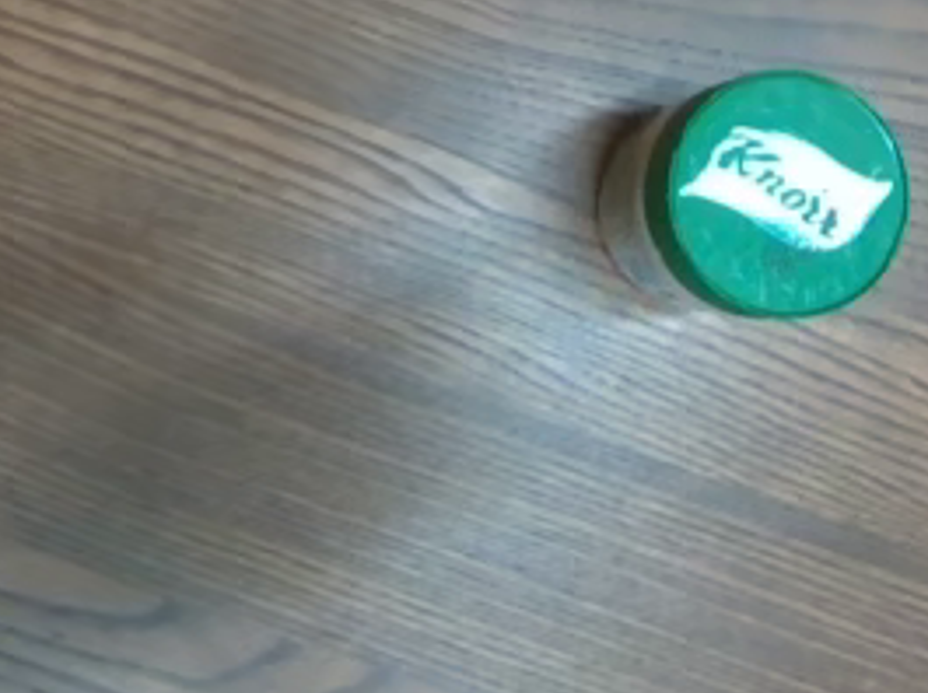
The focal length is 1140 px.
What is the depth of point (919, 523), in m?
0.38
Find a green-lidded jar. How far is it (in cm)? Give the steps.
Location: (754, 197)
Edge pixels: (754, 75), (754, 316)
Apparent size = 316 - 75 = 241 px
Actual size ≈ 6.3 cm
Depth = focal length × actual size / apparent size = 1140 × 6.3 / 241 = 29.8 cm
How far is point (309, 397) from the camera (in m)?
0.36
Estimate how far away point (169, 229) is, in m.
0.36
